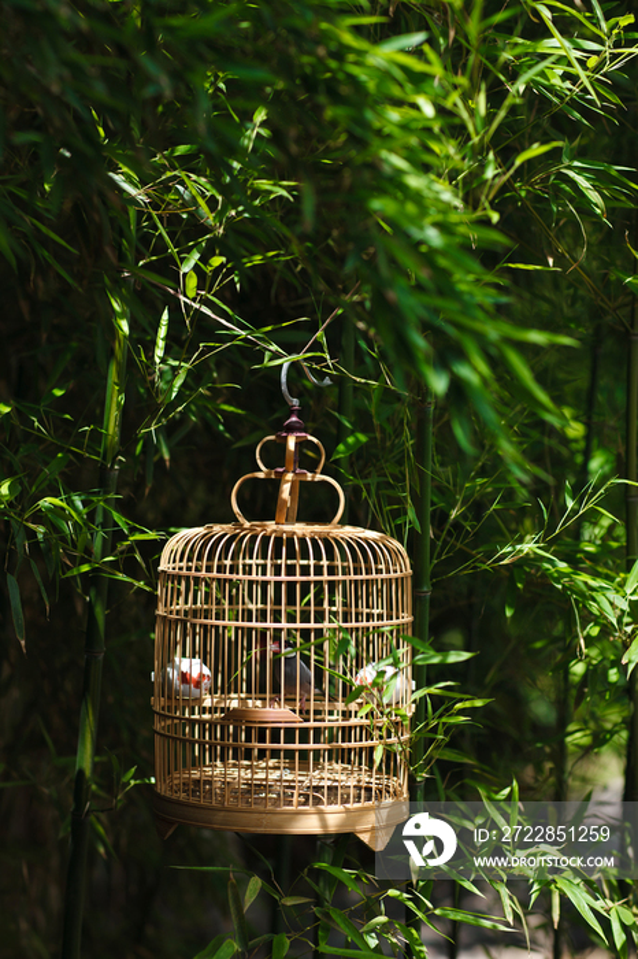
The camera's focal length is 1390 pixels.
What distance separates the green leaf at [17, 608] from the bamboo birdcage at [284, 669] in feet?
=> 1.2 feet.
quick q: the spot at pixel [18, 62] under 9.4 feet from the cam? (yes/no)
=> Yes.
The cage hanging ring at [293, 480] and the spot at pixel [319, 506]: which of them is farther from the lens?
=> The spot at pixel [319, 506].
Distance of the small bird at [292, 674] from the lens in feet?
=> 5.7 feet.
